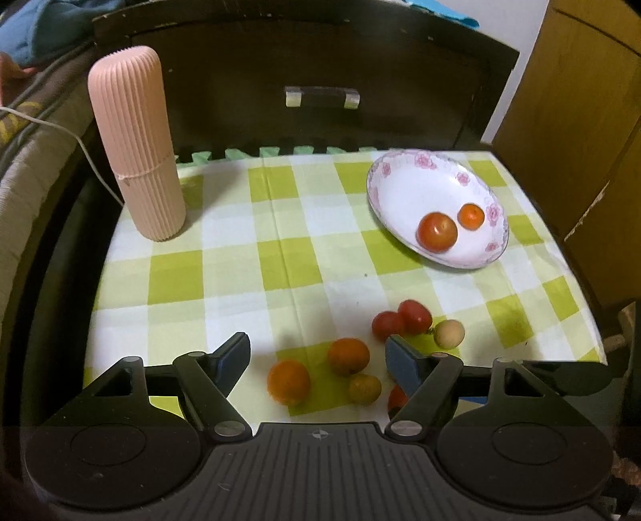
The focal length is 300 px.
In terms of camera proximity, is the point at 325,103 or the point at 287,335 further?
the point at 325,103

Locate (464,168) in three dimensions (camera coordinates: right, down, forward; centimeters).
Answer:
(19.7, -13.8, 35.4)

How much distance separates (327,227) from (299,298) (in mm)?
90

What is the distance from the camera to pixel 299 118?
0.348 m

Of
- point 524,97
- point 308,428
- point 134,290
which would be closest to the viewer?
point 308,428

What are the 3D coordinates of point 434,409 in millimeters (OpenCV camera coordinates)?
(30, 36, 68)

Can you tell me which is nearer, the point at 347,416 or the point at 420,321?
the point at 347,416

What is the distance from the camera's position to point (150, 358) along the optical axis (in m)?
0.215

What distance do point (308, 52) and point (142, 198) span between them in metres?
0.237

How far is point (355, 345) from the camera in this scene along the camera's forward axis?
0.736ft

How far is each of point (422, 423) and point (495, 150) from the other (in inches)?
42.88

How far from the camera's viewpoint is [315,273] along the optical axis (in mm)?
284

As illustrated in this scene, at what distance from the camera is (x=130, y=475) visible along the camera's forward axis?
39mm

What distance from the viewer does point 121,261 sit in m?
0.259

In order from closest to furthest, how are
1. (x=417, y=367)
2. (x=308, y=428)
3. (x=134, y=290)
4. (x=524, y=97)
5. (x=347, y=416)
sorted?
1. (x=308, y=428)
2. (x=417, y=367)
3. (x=347, y=416)
4. (x=134, y=290)
5. (x=524, y=97)

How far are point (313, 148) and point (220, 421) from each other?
0.379m

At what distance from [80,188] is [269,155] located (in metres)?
0.243

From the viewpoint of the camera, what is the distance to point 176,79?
0.873 ft

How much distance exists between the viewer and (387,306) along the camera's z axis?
275 millimetres

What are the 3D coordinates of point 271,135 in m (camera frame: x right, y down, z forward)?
(-0.062, -0.177, 0.362)

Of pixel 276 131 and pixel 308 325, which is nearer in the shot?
pixel 308 325

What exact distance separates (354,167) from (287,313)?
21.8 centimetres

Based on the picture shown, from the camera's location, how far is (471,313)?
0.918 ft
